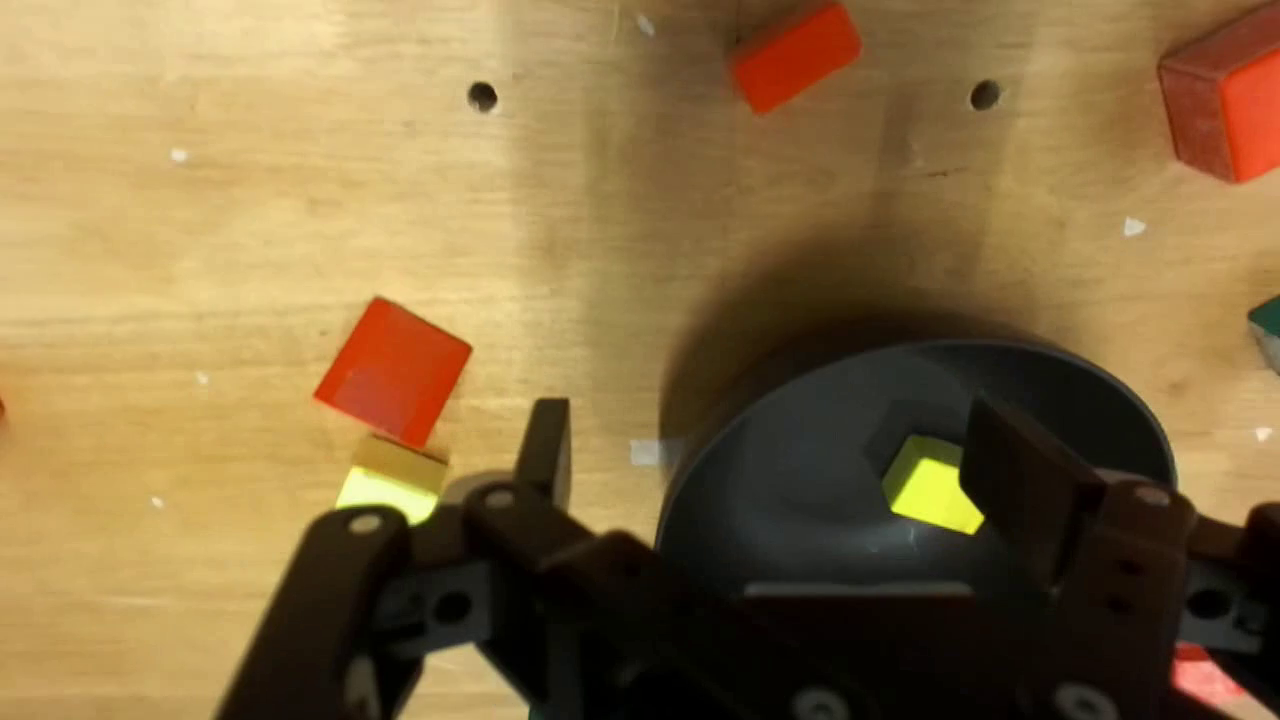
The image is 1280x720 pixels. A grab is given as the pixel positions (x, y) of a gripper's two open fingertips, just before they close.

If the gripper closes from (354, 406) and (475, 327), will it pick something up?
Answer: Yes

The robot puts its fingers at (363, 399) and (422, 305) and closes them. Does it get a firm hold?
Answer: Yes

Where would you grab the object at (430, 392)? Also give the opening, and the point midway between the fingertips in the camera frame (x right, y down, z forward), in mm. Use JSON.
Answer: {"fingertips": [[311, 303], [478, 420]], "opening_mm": 73, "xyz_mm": [-89, 0, 269]}

